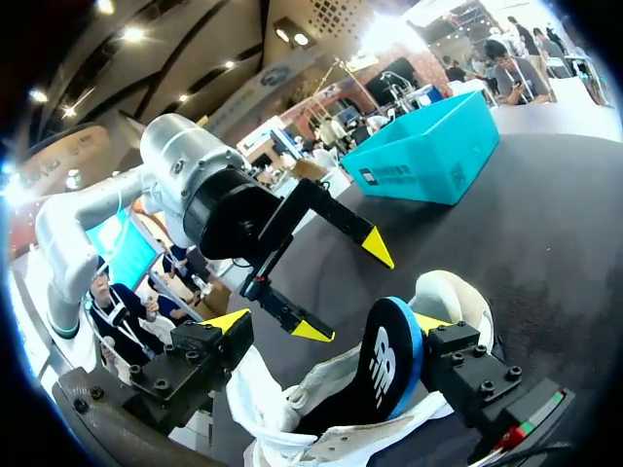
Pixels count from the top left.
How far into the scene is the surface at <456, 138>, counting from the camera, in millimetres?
I'd estimate 283mm.
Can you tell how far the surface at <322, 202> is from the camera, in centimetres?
It's about 18.0cm away.
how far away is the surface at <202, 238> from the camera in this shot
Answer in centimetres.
The depth is 11.7cm.
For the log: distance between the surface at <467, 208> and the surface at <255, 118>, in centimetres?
About 673.0cm apart.
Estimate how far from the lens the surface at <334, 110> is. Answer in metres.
Around 5.538m.
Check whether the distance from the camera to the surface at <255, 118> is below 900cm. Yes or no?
yes
